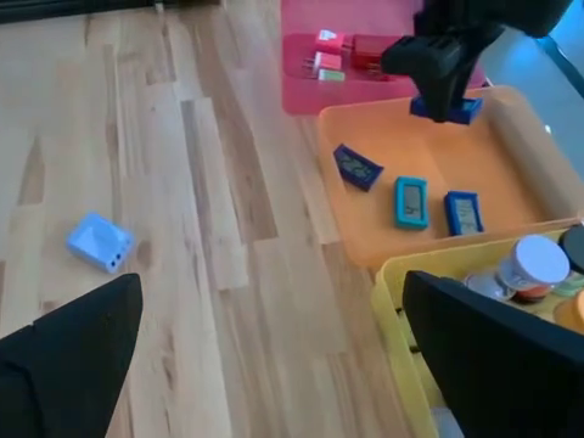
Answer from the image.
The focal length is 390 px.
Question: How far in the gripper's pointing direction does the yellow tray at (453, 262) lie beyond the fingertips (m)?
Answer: 0.261 meters

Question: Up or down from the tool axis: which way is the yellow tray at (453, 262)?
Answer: down

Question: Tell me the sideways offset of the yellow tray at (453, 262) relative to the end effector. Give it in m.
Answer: 0.202 meters to the right

